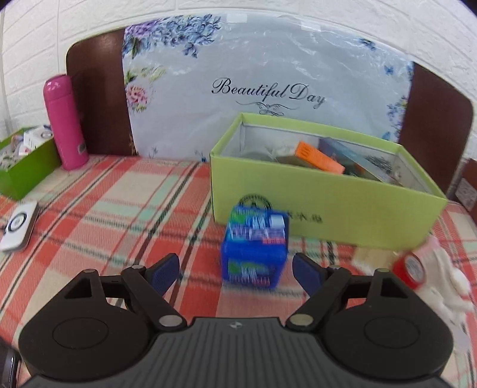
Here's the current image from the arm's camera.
If the aim is to nudge the orange packet near 307,152 so it ends up nearer the pink flask, should the gripper contact the orange packet near 307,152 on its left or right side from the camera's perspective?
=> right
If the pink flask rolls and bumps the orange packet near 307,152, does the orange packet near 307,152 get pushed left or right as the camera sees it?
=> right
